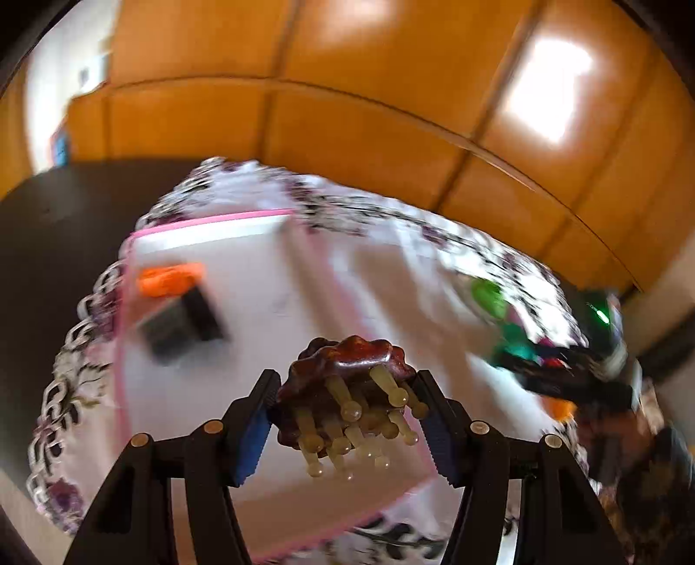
which farther the brown scalp massager @ (347, 387) vs the pink-edged tray @ (208, 221): the pink-edged tray
the pink-edged tray @ (208, 221)–the surface at (322, 350) distance: 23 cm
the surface at (322, 350) camera distance: 9 cm
the surface at (231, 516) depth estimate: 4 cm
further back: the surface at (354, 240) or the surface at (187, 147): the surface at (187, 147)
the surface at (242, 363) camera range: 20 cm
camera proximity the surface at (297, 329) vs the surface at (385, 259): the surface at (297, 329)
the brown scalp massager @ (347, 387) distance from the surface at (242, 363): 13 cm
